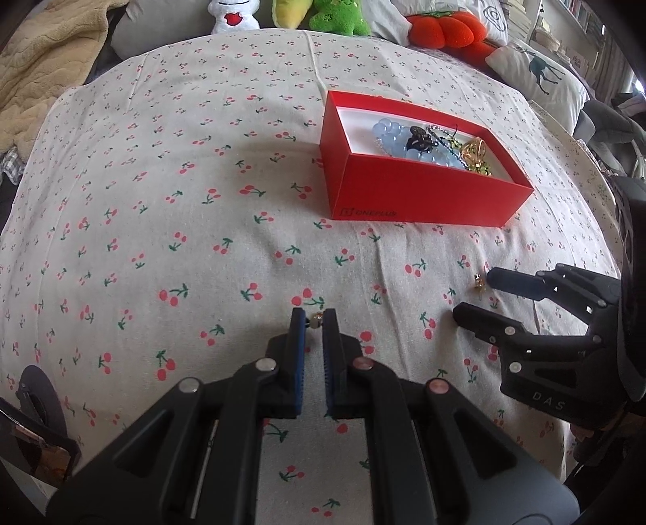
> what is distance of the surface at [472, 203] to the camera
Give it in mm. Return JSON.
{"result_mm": 160}
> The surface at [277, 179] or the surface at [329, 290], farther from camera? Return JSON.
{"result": "surface at [277, 179]"}
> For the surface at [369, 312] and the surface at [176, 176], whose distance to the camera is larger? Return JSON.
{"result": "surface at [176, 176]"}
